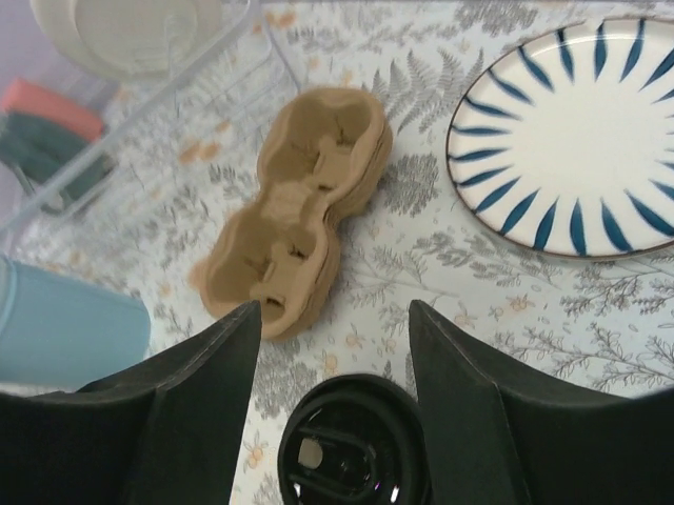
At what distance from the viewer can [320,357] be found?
344mm

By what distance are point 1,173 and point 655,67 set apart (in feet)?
2.609

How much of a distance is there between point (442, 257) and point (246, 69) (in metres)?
0.373

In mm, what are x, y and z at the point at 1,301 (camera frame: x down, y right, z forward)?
(34, -259, 316)

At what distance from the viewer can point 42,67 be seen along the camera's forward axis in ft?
1.988

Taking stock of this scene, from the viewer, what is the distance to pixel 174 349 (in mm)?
98

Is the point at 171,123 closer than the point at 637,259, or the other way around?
the point at 637,259

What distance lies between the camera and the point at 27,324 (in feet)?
1.086

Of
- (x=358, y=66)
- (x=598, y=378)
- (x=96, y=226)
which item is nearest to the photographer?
(x=598, y=378)

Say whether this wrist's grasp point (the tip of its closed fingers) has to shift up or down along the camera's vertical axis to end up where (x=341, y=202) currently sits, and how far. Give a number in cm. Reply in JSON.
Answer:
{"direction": "up", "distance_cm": 6.1}

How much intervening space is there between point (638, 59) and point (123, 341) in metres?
0.509

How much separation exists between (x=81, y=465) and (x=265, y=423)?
313 mm

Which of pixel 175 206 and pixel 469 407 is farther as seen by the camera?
pixel 175 206

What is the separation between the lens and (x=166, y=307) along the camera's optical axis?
439 millimetres

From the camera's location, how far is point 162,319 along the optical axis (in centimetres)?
43.6

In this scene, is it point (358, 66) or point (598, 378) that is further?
point (358, 66)

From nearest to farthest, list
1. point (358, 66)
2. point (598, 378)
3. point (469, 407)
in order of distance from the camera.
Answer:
point (469, 407)
point (598, 378)
point (358, 66)

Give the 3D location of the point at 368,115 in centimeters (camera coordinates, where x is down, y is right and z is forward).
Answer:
(-11.4, 2.5, 33.2)

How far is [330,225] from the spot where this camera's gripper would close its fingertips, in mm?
179

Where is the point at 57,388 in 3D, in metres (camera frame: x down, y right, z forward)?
(0.126, -0.267, 0.390)

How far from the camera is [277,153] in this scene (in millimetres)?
360

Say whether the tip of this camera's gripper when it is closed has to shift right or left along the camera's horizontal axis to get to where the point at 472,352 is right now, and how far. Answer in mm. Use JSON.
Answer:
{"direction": "right", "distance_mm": 32}

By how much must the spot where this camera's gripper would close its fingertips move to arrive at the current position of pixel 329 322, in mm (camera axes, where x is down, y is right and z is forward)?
(36, -6, 203)

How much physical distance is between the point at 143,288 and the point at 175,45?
0.310 meters

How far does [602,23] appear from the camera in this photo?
12.88 inches

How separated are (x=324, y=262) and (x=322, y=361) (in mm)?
92

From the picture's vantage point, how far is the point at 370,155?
1.025 feet
